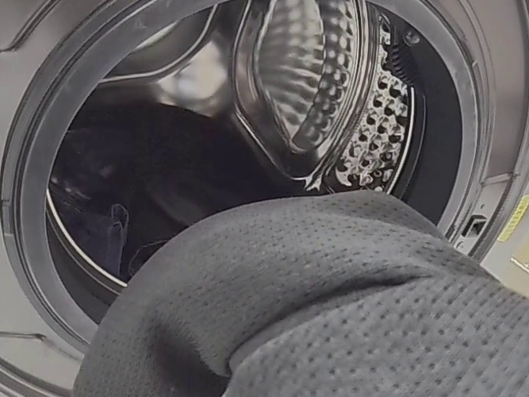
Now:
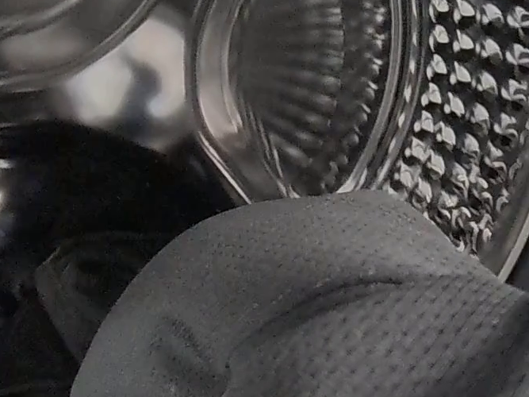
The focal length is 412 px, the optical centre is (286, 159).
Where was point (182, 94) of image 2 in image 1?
[225, 83]
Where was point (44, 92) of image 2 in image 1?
[144, 85]
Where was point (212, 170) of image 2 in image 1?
[240, 129]
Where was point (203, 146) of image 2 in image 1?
[236, 114]
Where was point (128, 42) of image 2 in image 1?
[195, 55]
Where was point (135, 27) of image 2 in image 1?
[199, 46]
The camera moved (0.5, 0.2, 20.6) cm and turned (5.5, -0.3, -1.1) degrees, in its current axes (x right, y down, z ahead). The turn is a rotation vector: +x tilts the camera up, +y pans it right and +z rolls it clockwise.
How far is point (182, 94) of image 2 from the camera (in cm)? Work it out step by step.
Match in image 1: (225, 83)
Lens distortion: small
Without the rotation = (225, 83) rotated by (-5.5, 0.3, 1.1) degrees = (229, 122)
Disparity in x = 229 - 182 = 47 px
Pixels from centre = 229 - 286 = -57 px
Depth = (focal length * move right - pixels from centre * move ahead) / disparity = (412 * 0.5 - (-57) * 20.6) / 47 = (206 - (-1174.2)) / 47 = 1380.2 / 47 = 29.4 cm
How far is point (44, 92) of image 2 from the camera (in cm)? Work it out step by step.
Match in image 1: (144, 85)
Lens distortion: too large to triangulate
Depth ~ 25.5 cm
